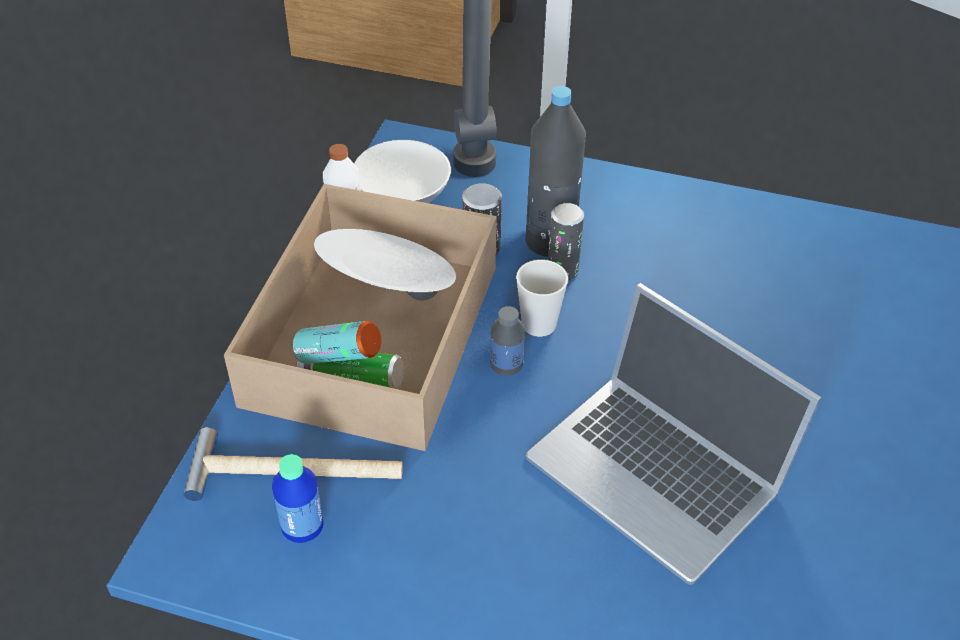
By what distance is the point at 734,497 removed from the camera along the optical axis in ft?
5.119

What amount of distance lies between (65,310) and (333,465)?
4.596ft

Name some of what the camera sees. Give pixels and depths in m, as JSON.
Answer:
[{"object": "bottle", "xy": [297, 500], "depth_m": 1.446}, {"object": "laptop", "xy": [679, 438], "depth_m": 1.630}]

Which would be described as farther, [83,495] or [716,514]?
[83,495]

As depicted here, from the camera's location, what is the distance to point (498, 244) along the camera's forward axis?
1.899 m

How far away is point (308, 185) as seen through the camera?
9.956ft

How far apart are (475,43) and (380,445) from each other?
0.702 metres

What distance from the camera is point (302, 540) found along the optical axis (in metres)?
1.513

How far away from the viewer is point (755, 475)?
1.581m

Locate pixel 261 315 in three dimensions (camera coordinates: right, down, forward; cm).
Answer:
(-33.2, -0.7, 168.3)

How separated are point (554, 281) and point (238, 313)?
1.170 meters

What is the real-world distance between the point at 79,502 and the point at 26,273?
750 mm

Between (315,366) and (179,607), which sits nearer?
(179,607)

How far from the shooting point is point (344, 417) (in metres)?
1.621

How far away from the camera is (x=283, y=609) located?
4.750 ft

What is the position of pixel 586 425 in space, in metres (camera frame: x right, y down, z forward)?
(0.158, 0.157, 1.645)

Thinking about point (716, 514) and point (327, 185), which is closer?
point (716, 514)

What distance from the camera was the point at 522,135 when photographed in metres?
3.197
